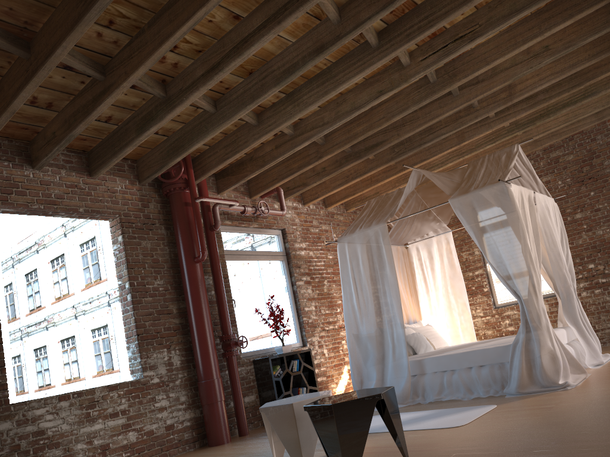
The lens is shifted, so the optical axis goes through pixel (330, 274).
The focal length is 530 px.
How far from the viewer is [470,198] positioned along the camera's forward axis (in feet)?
18.2

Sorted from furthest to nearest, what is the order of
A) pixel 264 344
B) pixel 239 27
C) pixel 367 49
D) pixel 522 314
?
pixel 264 344, pixel 522 314, pixel 367 49, pixel 239 27

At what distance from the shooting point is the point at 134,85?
4.70 metres

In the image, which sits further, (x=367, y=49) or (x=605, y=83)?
(x=605, y=83)

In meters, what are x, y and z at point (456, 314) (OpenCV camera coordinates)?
(1.81, 0.59, 7.60)

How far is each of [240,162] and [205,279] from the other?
61.9 inches

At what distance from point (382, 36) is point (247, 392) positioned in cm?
437

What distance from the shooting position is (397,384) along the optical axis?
5955 millimetres

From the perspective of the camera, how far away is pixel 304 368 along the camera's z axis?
283 inches

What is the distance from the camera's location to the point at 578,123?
810 centimetres

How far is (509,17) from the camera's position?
465cm

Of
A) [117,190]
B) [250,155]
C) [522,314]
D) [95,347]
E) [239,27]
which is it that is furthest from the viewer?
[95,347]

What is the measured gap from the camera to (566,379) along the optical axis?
200 inches

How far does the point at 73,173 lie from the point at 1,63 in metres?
1.58

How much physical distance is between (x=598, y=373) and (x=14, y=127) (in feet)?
20.4

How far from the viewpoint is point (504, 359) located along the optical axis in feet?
17.7

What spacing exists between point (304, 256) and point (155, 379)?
319cm

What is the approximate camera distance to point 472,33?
191 inches

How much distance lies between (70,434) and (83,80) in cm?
317

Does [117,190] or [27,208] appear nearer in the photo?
[27,208]

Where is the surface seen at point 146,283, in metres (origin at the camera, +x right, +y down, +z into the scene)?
(-2.06, 0.11, 5.86)

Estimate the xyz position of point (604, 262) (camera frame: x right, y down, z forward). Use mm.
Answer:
(4140, -170, 7964)

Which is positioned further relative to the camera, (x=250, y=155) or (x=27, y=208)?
(x=250, y=155)
